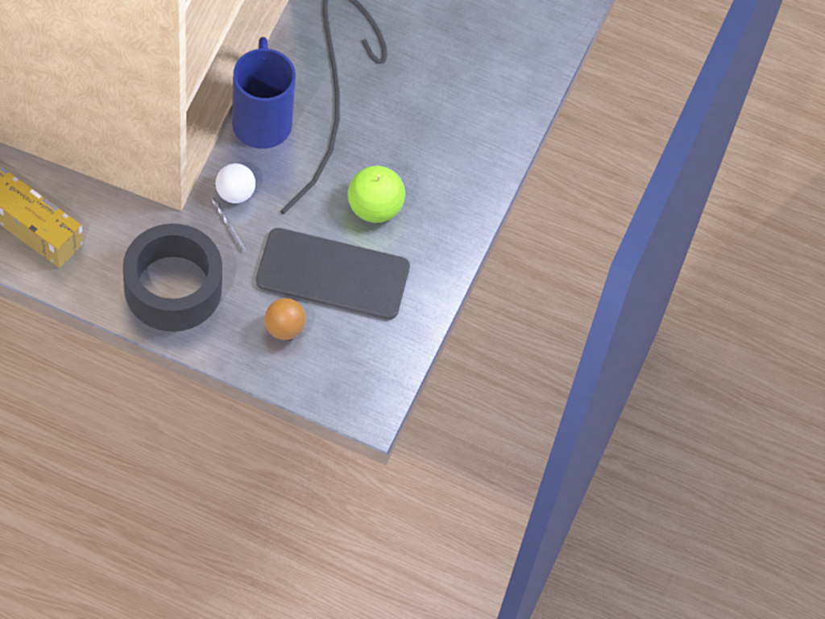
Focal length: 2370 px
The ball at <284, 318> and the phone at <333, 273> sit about 10cm from each other.
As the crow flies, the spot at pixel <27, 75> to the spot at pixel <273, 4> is 36cm.
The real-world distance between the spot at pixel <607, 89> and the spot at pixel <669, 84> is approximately 10cm.
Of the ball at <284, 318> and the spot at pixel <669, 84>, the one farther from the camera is the spot at pixel <669, 84>.
